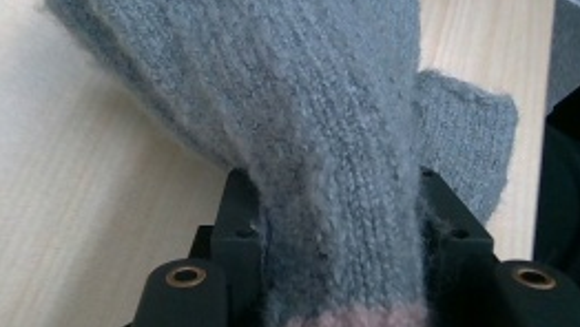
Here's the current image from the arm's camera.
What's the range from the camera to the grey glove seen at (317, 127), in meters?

Maybe 0.081 meters.

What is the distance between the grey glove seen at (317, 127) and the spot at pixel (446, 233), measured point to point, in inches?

roughly 1.1 inches

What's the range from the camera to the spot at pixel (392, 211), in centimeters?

About 8.0 centimeters from the camera.

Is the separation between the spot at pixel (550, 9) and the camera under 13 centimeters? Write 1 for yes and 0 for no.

0

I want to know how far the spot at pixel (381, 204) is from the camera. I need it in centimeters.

Depth: 8.0 centimeters.

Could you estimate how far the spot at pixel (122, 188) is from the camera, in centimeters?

The depth is 13.1 centimeters.

